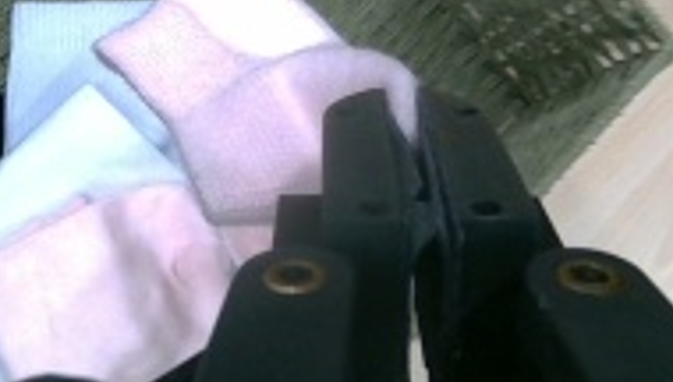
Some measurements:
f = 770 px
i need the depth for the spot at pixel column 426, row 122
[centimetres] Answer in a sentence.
The spot at pixel column 426, row 122 is at a depth of 10.8 centimetres.
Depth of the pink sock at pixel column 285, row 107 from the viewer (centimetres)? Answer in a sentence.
The camera sees the pink sock at pixel column 285, row 107 at a depth of 13.1 centimetres.
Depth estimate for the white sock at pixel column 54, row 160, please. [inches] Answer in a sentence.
The white sock at pixel column 54, row 160 appears at a camera distance of 11.8 inches.
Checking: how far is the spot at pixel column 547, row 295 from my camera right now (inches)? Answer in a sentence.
The depth of the spot at pixel column 547, row 295 is 2.8 inches.
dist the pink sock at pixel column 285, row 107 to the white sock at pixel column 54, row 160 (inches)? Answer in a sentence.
The real-world distance between the pink sock at pixel column 285, row 107 and the white sock at pixel column 54, row 160 is approximately 7.8 inches.
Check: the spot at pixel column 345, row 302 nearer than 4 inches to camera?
Yep
